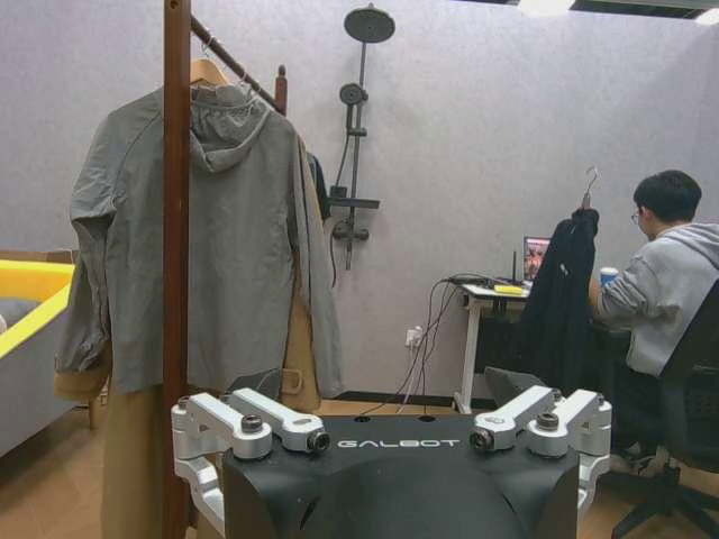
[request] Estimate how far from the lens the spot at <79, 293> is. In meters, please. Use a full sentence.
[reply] The camera sees the spot at <79, 293> at a depth of 0.9 metres.
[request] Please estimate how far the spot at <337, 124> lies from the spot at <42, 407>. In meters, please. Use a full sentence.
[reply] Going straight from the spot at <337, 124> to the spot at <42, 407> covers 1.8 metres.
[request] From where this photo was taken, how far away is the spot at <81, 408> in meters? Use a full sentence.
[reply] From the lens, the spot at <81, 408> is about 2.0 metres away.
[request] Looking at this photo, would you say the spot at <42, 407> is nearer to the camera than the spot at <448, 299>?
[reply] Yep
